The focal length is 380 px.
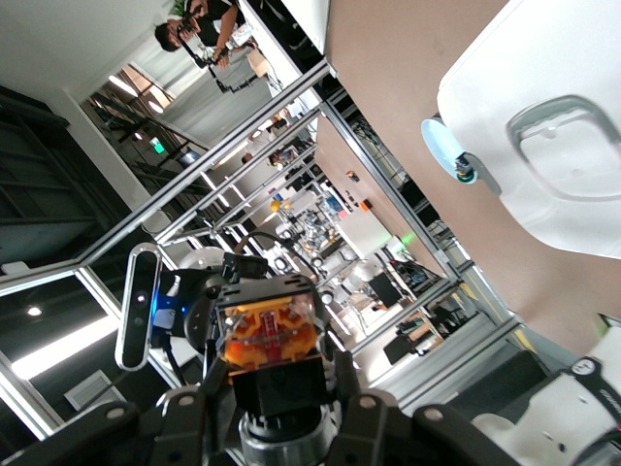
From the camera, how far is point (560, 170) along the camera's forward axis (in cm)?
33.2

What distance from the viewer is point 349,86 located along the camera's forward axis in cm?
128.6

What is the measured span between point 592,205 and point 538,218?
9.6cm

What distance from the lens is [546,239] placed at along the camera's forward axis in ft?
1.43

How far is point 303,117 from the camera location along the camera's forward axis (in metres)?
2.05

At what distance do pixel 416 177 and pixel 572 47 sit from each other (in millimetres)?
1103

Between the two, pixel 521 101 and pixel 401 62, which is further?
pixel 401 62

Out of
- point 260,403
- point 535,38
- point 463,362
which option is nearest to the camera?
point 260,403

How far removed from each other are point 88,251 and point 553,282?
1.49 metres

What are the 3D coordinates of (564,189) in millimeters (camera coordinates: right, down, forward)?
(234, -42, 347)

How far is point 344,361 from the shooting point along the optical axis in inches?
5.67

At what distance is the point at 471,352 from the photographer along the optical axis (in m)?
1.52

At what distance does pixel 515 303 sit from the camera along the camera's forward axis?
4.298ft

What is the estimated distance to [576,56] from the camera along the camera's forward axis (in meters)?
0.24

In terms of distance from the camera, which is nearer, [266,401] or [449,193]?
[266,401]

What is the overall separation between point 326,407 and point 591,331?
40.69 inches

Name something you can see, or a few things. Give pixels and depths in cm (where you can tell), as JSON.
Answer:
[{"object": "blue plate", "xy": [439, 146], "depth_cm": 92.1}, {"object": "green-capped switch", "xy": [466, 173]}]

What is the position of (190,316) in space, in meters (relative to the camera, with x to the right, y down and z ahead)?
(-0.101, 0.067, 0.309)
